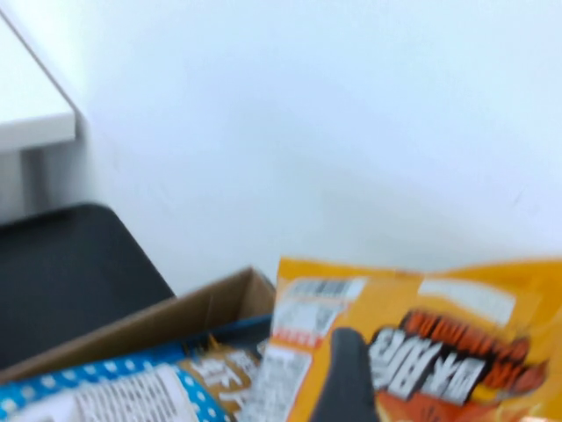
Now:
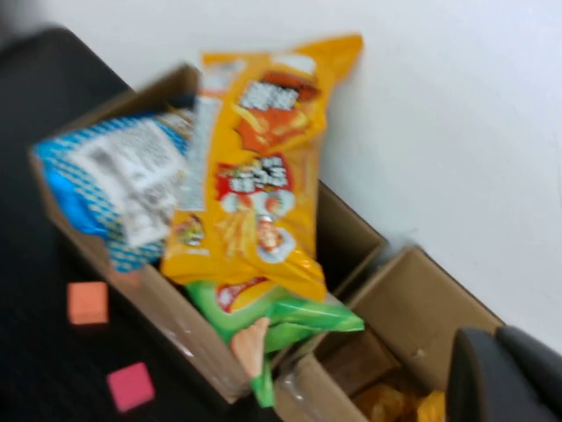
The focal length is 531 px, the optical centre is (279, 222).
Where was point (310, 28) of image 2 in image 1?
[489, 235]
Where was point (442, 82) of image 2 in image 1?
out of view
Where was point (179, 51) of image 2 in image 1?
[245, 250]
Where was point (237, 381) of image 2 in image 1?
out of view
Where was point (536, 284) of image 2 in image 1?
out of view
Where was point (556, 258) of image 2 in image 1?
out of view
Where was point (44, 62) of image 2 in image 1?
[68, 246]
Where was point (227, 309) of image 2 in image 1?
out of view
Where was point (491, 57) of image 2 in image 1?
out of view
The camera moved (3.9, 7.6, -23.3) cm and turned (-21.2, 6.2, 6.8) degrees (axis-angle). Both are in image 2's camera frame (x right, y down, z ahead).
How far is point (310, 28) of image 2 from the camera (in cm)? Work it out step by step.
In image 1: (489, 235)
Lens distortion: small
With the camera's turn undone = (489, 235) rotated by (21.2, -6.2, -6.8) degrees = (425, 11)
Shift in x = 425 - 310 = 115 px
Pixels from centre = 425 - 279 = 146 px
Depth = (focal length * move right - pixels from centre * move ahead) / shift = (531 * 3.9 - 146 * (-23.3)) / 115 = (2070.9 - (-3401.8)) / 115 = 5472.7 / 115 = 47.6 cm
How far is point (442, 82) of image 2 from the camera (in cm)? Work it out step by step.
In image 1: out of view, so can't triangulate
Depth by eye ≈ 42.8 cm
